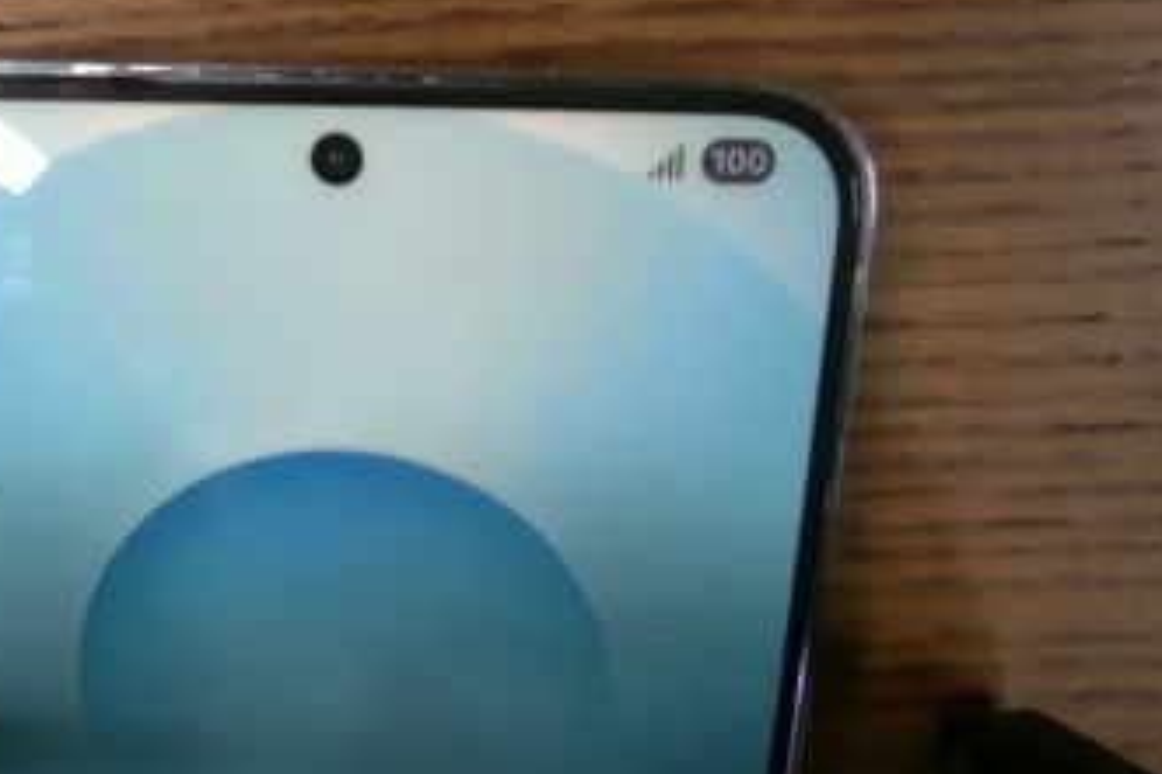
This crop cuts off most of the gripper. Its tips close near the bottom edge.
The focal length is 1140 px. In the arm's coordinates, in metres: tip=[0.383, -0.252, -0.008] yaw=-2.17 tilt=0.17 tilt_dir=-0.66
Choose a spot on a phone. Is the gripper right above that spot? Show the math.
Phone: pixel (348, 530)
Spot straight below the gripper: (442, 759)
Offset right in the image: about -0.007 m
Offset up in the image: about 0.024 m
Image right, in the arm's axes = (cos(yaw), sin(yaw)) = (cos(-2.17), sin(-2.17)) = (-0.564, -0.826)
Image up, in the arm's axes = (-sin(yaw), cos(yaw)) = (0.826, -0.564)
Move = offset right * image right + offset up * image up = -0.007 * (-0.564, -0.826) + 0.024 * (0.826, -0.564) = (0.024, -0.008) m
New position = tip + move = (0.383, -0.252) + (0.024, -0.008) = (0.407, -0.260) m
Distance to move = sqrt(0.024^2 + (-0.008)^2) = 0.025 m
Lined up (within 0.02 m)? 0.025 >= 0.02, so no
